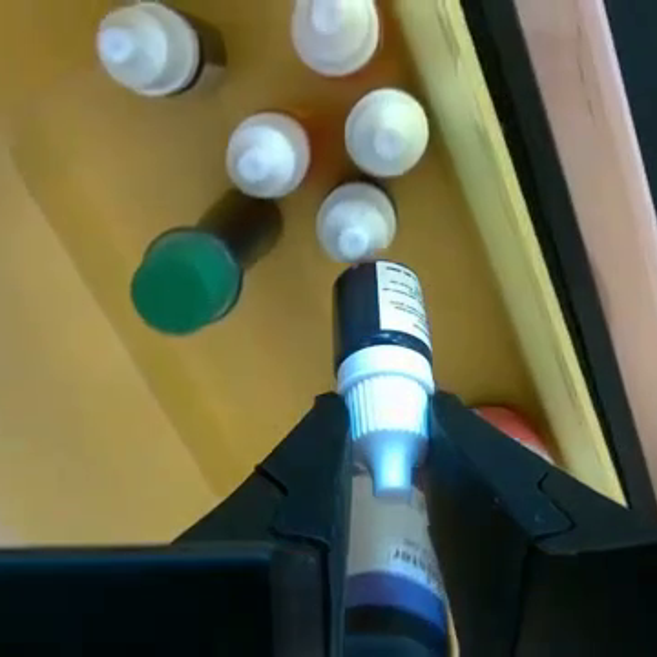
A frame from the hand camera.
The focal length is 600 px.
If this photo were rotated a quarter turn anticlockwise, which part would the green cap at <188, 276> end up in, top or bottom? -> bottom
Want the green cap at <188, 276> farther from the image centre? Push it from which side, left or right? -> right
If the image were displayed upside down on a monitor, which of the small bottle at <387, 126> or the green cap at <188, 276> would a viewer see further up the screen? -> the green cap
